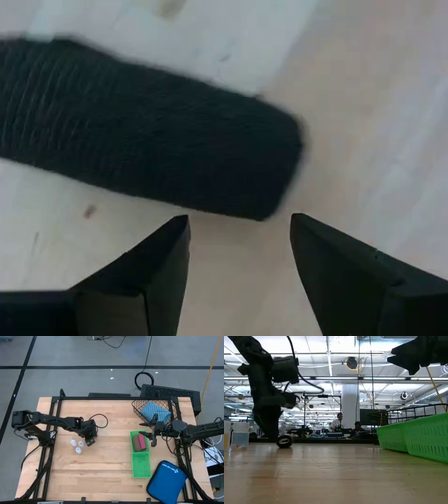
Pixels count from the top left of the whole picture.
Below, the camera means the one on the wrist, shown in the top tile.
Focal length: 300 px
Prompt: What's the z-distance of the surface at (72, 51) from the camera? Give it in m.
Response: Approximately 0.107 m.

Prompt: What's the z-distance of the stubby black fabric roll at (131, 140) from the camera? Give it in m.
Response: Approximately 0.107 m.

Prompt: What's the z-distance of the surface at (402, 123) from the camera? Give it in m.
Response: Approximately 0.146 m.

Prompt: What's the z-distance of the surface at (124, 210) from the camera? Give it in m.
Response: Approximately 0.131 m.

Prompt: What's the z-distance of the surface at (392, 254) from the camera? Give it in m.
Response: Approximately 0.150 m.

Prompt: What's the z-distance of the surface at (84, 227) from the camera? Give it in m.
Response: Approximately 0.129 m.

